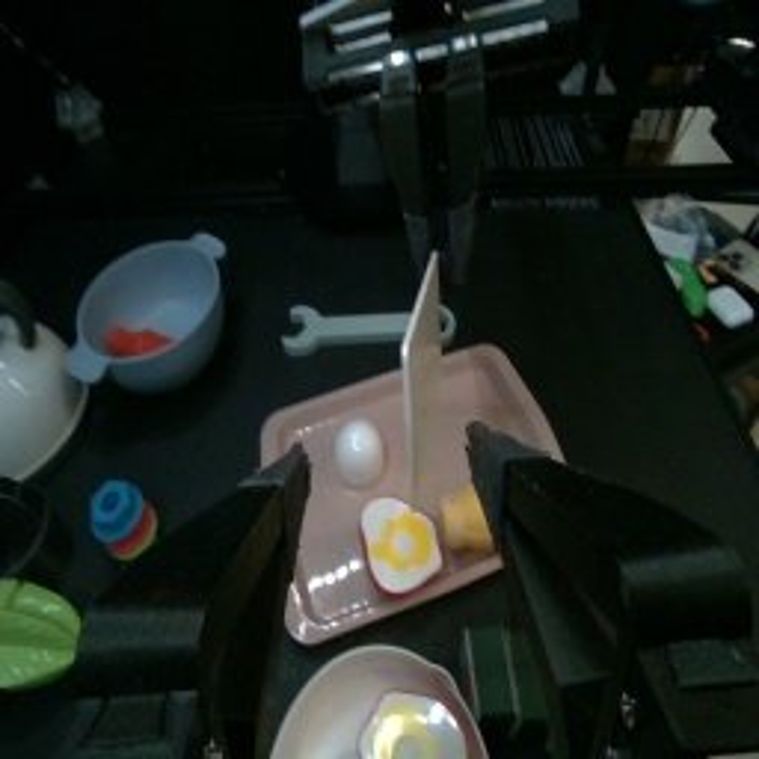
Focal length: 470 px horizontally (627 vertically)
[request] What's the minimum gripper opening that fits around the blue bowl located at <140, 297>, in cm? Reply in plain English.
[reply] The breadth of the blue bowl located at <140, 297> is about 12.2 centimetres.
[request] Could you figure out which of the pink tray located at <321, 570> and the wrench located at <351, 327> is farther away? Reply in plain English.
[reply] Of the pink tray located at <321, 570> and the wrench located at <351, 327>, the one sitting further away is the wrench.
